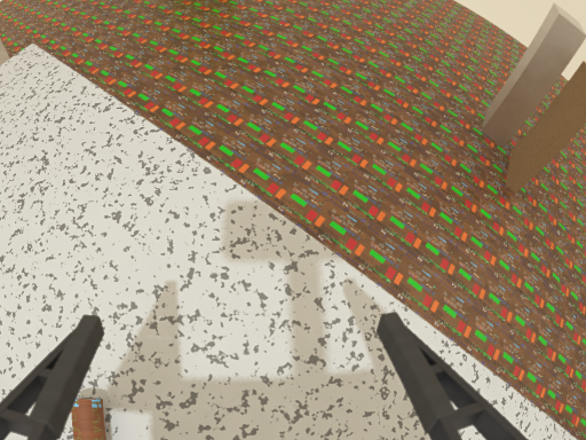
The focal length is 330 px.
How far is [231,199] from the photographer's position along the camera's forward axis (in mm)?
215

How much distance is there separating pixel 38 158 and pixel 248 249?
0.188m

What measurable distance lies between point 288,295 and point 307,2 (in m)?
2.685

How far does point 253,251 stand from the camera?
200 millimetres

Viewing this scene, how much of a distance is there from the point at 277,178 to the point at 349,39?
52.12 inches

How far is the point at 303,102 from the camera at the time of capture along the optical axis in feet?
5.282

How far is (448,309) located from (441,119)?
43.52 inches

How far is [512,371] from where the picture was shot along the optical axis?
111.6 cm

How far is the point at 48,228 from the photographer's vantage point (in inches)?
7.12

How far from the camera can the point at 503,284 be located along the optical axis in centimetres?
130.3

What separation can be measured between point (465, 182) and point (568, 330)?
0.990 metres

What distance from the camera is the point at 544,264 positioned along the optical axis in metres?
1.404

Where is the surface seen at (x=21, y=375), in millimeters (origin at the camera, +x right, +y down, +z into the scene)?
(-160, 97, 134)

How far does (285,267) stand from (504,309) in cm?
147.2

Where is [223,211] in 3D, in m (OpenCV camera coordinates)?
(-0.045, -0.006, 0.210)

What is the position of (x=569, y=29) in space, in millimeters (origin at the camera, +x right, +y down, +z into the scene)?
(1388, -884, 1016)

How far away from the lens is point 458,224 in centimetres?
141.2

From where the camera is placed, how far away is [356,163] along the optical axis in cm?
147.0
